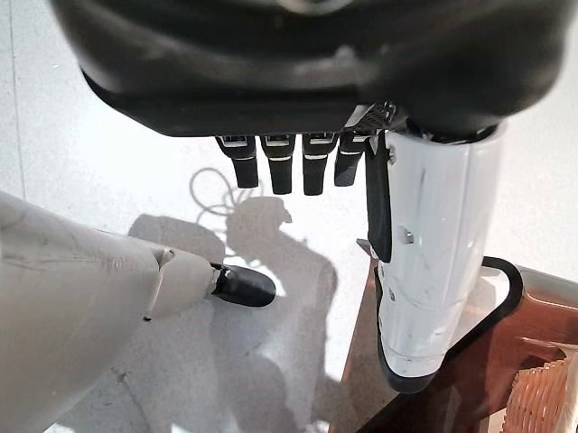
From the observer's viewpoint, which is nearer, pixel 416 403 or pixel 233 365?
pixel 416 403

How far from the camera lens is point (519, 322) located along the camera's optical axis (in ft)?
0.713

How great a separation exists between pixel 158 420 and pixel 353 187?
0.465 metres

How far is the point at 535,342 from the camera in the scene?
0.710 ft

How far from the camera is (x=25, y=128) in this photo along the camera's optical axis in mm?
450

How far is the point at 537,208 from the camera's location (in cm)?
58.4

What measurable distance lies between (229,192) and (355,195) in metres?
0.221

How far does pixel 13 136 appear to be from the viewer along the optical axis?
1.463 feet

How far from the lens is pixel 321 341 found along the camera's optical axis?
18.22 inches

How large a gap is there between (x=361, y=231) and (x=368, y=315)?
14.1cm

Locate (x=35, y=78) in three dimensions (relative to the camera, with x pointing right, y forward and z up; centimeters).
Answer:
(-42.3, 46.8, 21.5)

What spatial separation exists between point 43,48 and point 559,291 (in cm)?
76.0

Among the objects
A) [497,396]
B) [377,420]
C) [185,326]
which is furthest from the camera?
[185,326]

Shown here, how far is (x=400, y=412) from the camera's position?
0.917 feet

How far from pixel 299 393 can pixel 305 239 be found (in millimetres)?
236

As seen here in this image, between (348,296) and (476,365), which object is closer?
(476,365)

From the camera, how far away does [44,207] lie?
433mm

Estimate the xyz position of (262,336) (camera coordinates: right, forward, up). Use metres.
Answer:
(-0.053, 0.449, -0.192)

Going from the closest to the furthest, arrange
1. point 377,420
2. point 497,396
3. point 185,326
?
point 497,396
point 377,420
point 185,326

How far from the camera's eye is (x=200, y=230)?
463mm

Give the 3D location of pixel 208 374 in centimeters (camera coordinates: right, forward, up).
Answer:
(-13.0, 42.5, -23.9)

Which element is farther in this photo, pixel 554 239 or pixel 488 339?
pixel 554 239

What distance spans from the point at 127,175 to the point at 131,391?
0.316m
